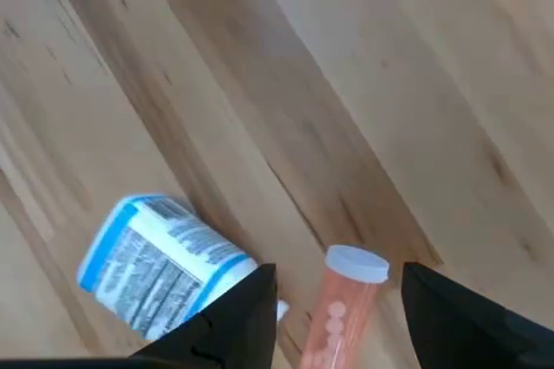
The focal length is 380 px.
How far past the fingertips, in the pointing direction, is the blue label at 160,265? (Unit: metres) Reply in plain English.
Along the tool axis, the blue label at 160,265 sits beyond the tool tip by 0.041 m.
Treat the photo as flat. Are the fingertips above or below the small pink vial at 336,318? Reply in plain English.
In the photo, the fingertips are above the small pink vial at 336,318.
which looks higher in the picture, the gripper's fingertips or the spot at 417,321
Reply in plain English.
In the picture, the gripper's fingertips appear higher than the spot at 417,321.
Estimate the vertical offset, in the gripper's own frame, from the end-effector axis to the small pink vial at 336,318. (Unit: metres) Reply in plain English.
The TCP, moving up or down in gripper coordinates to center on the small pink vial at 336,318, needs to go 0.047 m down.
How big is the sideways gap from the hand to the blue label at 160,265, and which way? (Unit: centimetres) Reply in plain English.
The lateral move that lines the hand up with the blue label at 160,265 is 7.1 cm to the left.
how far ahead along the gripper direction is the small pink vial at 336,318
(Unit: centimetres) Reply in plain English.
Projected onto the approach axis, the distance from the fingertips to the small pink vial at 336,318 comes to 4.6 cm.
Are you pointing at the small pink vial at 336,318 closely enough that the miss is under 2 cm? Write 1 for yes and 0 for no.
0
